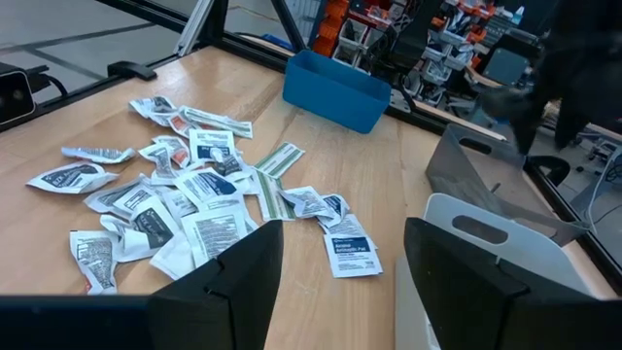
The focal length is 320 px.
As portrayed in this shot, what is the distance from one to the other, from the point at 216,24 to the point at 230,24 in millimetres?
39

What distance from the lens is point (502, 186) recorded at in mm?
516

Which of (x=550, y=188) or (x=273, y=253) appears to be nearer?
(x=273, y=253)

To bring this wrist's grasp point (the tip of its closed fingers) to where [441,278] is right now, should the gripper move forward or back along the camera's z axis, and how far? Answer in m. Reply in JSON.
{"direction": "back", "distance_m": 0.029}

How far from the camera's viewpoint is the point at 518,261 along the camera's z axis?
1.027 feet

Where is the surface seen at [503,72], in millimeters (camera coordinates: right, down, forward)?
(1204, -651, 1965)

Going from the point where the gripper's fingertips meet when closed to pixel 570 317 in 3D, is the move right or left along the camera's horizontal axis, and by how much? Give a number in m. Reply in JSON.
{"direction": "right", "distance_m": 0.026}

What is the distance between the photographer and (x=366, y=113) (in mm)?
532

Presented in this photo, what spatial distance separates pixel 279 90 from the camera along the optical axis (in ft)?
1.93

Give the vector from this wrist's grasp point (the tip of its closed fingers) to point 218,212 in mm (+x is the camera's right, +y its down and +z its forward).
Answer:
(-98, 15, 179)

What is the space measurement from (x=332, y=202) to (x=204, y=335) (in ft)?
1.05

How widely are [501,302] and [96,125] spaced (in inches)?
15.94

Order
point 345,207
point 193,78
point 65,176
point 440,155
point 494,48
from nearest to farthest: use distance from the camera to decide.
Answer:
point 65,176, point 345,207, point 440,155, point 193,78, point 494,48

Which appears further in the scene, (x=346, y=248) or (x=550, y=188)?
(x=550, y=188)

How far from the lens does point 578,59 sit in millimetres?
314

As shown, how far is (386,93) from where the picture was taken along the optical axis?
23.14 inches

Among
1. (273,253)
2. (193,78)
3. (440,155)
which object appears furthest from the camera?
(193,78)

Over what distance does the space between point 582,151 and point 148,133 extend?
15.815 feet

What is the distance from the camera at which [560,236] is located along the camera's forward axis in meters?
0.36

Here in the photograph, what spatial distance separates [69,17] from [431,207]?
10.717 feet

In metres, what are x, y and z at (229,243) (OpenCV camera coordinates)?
(-0.073, 0.060, 0.275)

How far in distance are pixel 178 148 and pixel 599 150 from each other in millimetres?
4840

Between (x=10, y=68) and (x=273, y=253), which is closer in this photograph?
(x=273, y=253)

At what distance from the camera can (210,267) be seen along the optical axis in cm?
6.9

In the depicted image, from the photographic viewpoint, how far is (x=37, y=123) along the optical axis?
0.32 m

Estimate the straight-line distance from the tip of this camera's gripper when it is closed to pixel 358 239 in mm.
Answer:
227

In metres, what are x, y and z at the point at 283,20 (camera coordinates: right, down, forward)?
(-0.059, -0.303, 0.614)
